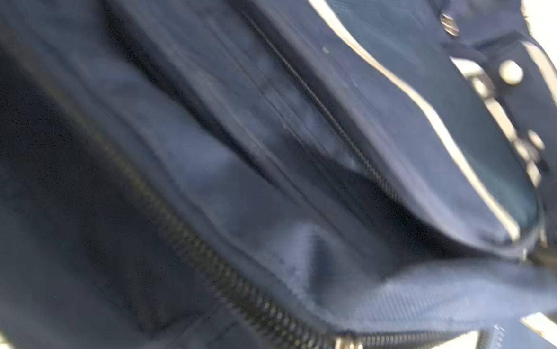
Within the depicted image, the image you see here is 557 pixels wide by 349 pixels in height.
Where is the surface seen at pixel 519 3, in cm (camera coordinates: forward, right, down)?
(26.4, 22.0, -14.7)

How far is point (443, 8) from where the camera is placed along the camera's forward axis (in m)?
0.26

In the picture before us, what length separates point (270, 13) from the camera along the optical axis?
0.400 ft

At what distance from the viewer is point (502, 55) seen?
0.25 meters

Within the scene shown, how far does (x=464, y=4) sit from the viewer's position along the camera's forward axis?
265 mm

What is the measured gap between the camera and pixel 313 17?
0.426ft

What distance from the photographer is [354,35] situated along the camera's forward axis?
5.47 inches

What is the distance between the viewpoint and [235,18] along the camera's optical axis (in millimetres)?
128

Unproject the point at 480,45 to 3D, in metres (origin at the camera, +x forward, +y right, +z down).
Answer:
(0.260, 0.178, -0.107)

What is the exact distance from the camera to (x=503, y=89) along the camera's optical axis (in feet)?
0.79

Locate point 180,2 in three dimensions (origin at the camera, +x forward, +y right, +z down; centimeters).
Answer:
(13.0, -3.2, -5.6)

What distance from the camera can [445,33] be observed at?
10.19 inches
